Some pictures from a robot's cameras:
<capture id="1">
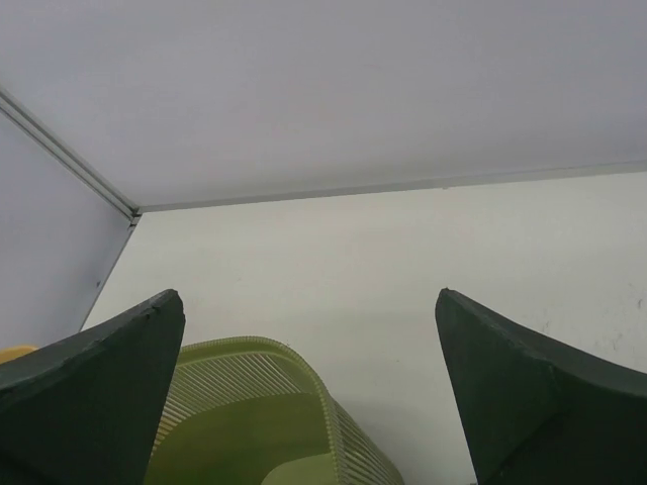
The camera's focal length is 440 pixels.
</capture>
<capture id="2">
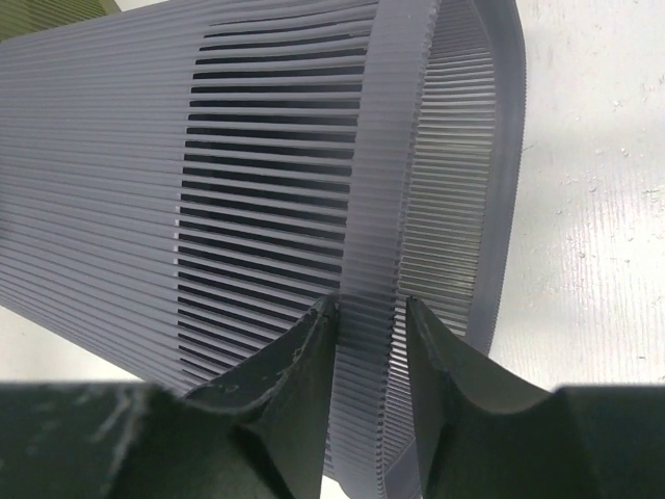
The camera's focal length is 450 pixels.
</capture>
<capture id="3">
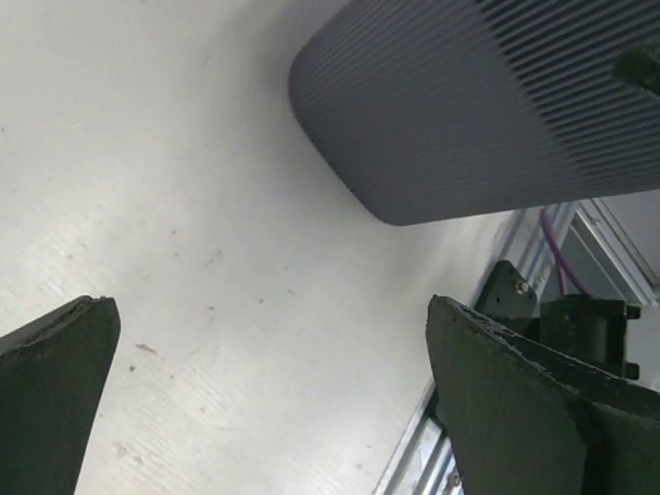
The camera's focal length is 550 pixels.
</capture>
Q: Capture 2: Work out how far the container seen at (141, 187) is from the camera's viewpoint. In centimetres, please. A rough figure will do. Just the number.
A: 20
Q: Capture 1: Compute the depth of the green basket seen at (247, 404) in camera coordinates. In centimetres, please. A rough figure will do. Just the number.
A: 40
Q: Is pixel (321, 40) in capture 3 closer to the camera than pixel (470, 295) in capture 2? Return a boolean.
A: false
